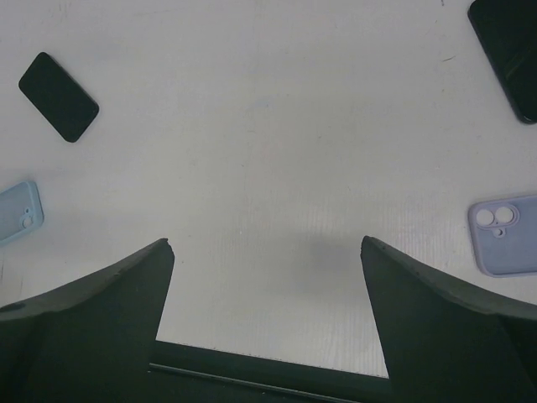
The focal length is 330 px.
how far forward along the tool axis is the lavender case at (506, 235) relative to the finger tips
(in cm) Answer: Roughly 10.0 centimeters ahead of the tips.
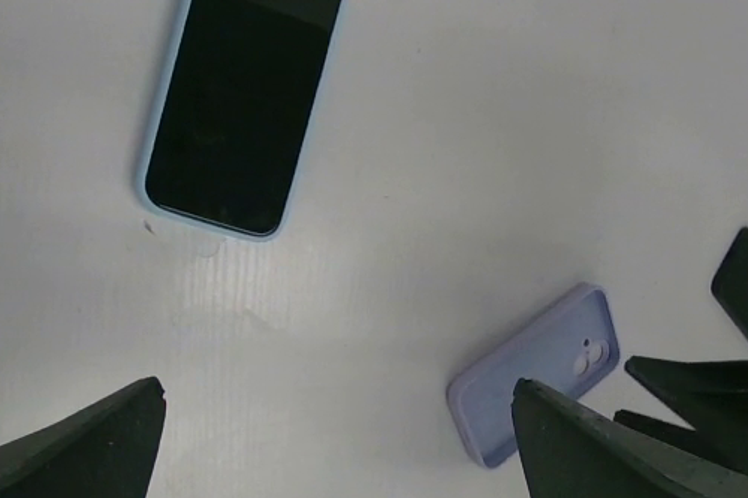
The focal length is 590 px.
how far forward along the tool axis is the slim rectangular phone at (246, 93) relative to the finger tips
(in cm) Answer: Roughly 18.1 centimeters ahead of the tips.
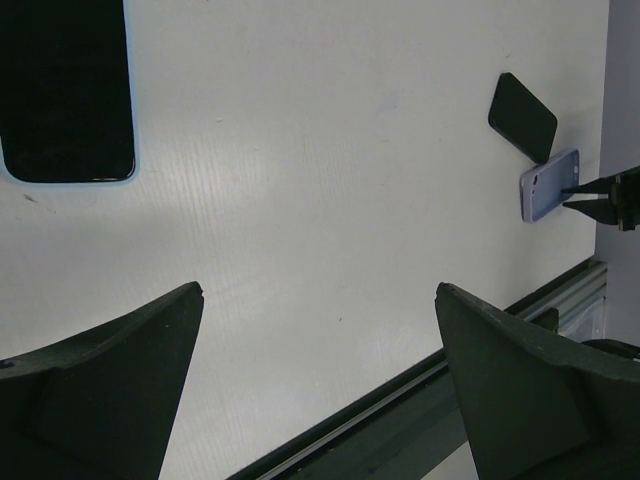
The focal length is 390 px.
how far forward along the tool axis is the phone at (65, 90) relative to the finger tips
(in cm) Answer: Roughly 13.6 centimeters ahead of the tips.
